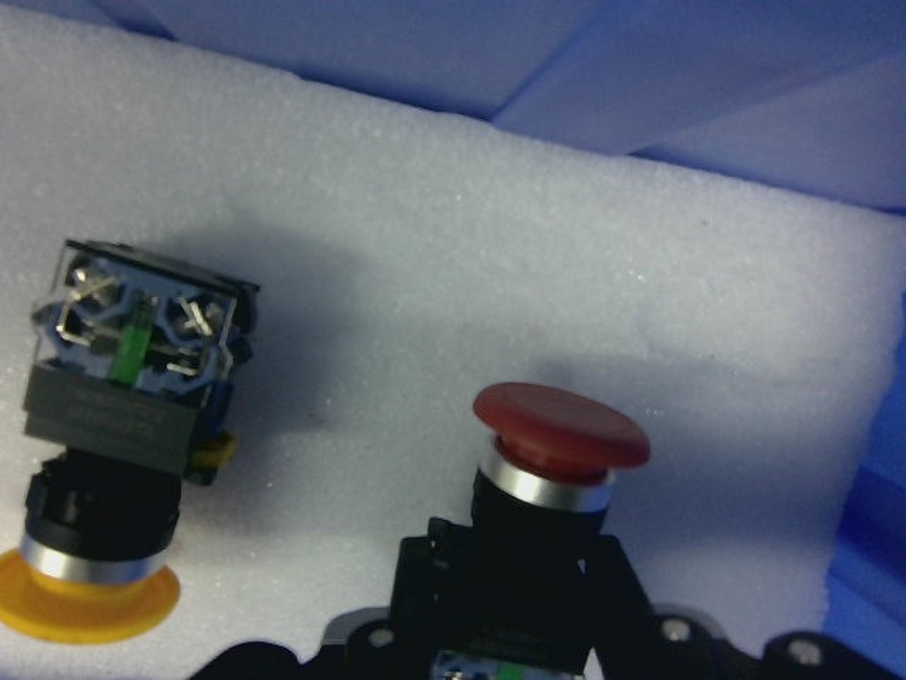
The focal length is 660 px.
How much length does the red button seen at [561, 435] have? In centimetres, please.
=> 3.7
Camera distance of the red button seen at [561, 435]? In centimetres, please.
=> 13.4
